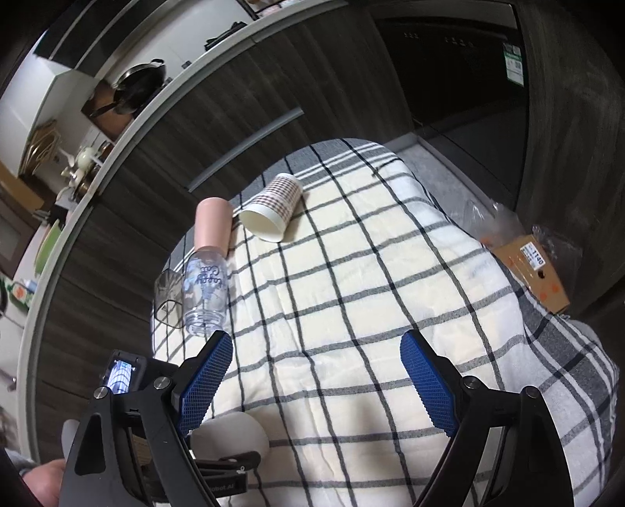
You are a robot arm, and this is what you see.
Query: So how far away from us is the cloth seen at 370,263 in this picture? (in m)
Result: 0.26 meters
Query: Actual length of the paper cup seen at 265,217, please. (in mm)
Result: 106 millimeters
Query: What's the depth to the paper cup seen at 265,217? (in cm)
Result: 31 centimeters
